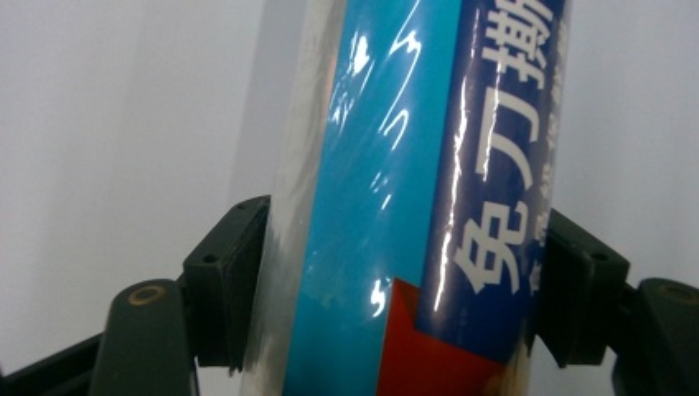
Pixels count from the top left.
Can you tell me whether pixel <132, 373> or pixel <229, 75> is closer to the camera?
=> pixel <132, 373>
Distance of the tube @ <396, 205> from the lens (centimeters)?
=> around 4.8 centimetres
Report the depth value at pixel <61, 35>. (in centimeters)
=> around 12.7 centimetres
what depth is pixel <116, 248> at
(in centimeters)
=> around 11.9 centimetres
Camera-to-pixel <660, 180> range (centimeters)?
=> around 10.3 centimetres
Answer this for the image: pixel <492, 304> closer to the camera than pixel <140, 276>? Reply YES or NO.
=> YES
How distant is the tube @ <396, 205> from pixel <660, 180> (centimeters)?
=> around 10.1 centimetres
